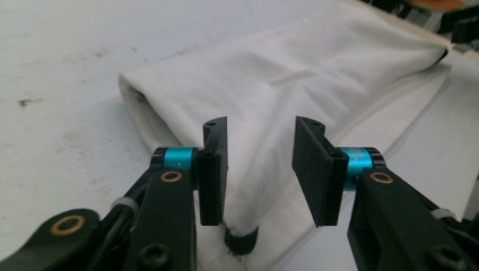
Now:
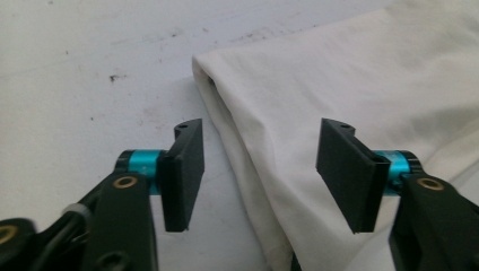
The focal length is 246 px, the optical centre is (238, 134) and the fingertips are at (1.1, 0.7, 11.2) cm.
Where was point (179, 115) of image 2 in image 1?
[106, 138]
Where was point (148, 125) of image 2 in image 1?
[69, 152]
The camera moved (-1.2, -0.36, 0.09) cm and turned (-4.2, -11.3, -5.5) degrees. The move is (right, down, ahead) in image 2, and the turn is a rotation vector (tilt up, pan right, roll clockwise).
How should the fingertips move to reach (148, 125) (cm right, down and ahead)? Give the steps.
Match in image 1: (69, 152)
Lens distortion: small, but there's too little parallax to triangulate reliably
Estimated depth: about 17.1 cm
Right of the camera = (x - centre x) * depth / focal length = (148 - 238) * 17.1 / 246 = -6.3 cm
Down from the camera = (y - centre y) * depth / focal length = (125 - 134) * 17.1 / 246 = -0.6 cm
From the fingertips = (right, down, depth) - fingertips = (-6.3, -0.6, 17.1) - (1.1, 0.7, 11.2) = (-7.4, -1.3, 5.9) cm
Between the fingers? no
